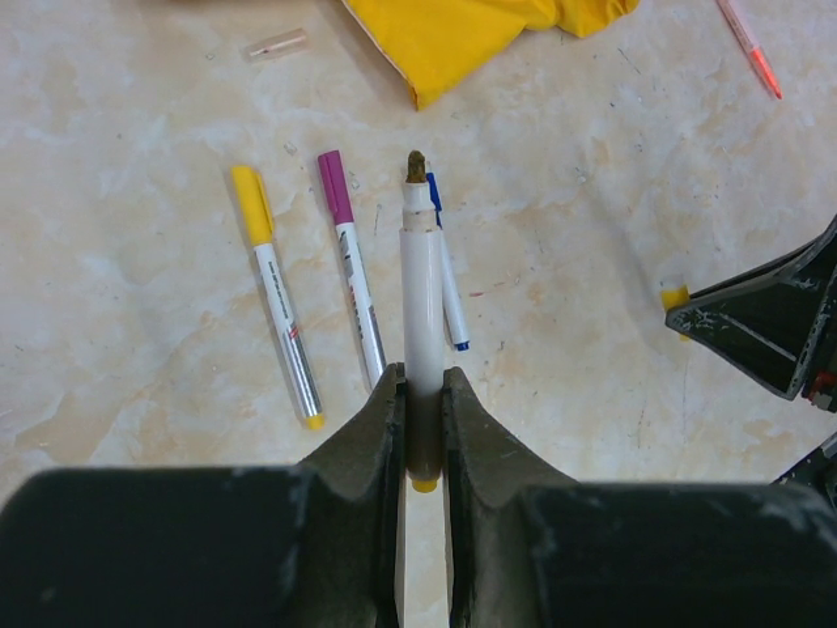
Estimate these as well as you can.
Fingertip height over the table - 139 mm
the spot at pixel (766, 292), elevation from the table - 102 mm
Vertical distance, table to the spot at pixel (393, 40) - 25 mm
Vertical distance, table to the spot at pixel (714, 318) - 69 mm
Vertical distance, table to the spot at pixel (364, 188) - 0 mm
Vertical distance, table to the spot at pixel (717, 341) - 67 mm
